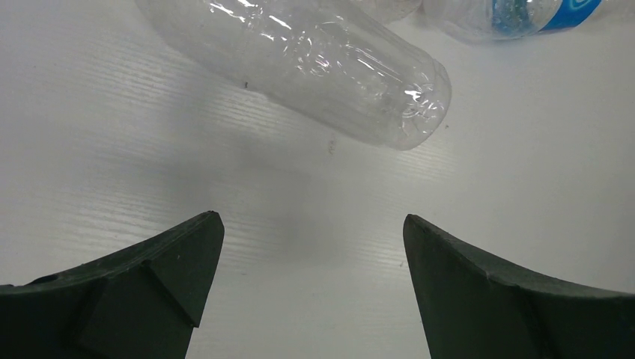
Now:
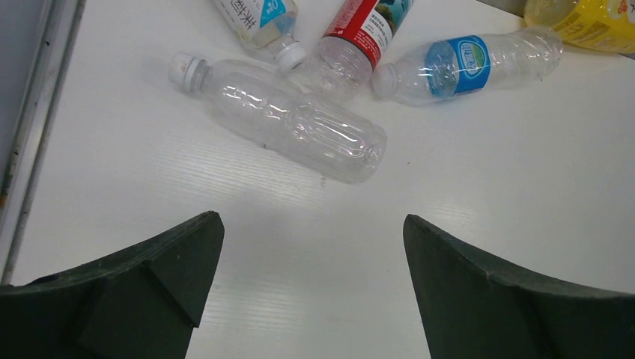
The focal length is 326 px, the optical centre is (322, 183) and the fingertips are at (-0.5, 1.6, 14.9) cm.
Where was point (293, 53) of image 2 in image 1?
out of view
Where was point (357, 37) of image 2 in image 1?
out of view
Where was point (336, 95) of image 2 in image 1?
[372, 10]
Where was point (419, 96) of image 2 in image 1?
[480, 28]
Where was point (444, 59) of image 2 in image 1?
out of view
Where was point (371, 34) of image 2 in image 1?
out of view
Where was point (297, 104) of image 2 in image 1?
[318, 17]
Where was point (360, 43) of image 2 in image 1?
out of view
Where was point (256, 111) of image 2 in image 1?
[235, 24]
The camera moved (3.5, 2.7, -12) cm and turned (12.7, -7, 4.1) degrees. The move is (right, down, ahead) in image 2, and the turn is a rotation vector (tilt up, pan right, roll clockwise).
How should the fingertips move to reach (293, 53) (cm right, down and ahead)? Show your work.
Match in image 1: out of view, so can't triangulate
Estimated depth ≈ 30.8 cm
Right of the camera = (x - centre x) × depth / focal length = (293 - 322) × 30.8 / 326 = -2.7 cm
Down from the camera = (y - centre y) × depth / focal length = (53 - 183) × 30.8 / 326 = -12.3 cm
Offset = (right, down, depth) - fingertips = (-2.7, -12.3, 30.8) - (-0.5, 1.6, 14.9) = (-2.2, -13.9, 15.9) cm
Is that point where the fingertips would close? no
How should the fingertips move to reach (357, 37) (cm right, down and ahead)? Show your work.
Match in image 1: out of view, so can't triangulate
Estimated depth ≈ 30.3 cm
Right of the camera = (x - centre x) × depth / focal length = (357 - 322) × 30.3 / 326 = 3.3 cm
Down from the camera = (y - centre y) × depth / focal length = (37 - 183) × 30.3 / 326 = -13.6 cm
Offset = (right, down, depth) - fingertips = (3.3, -13.6, 30.3) - (-0.5, 1.6, 14.9) = (3.8, -15.2, 15.4) cm
Is that point where the fingertips would close? no
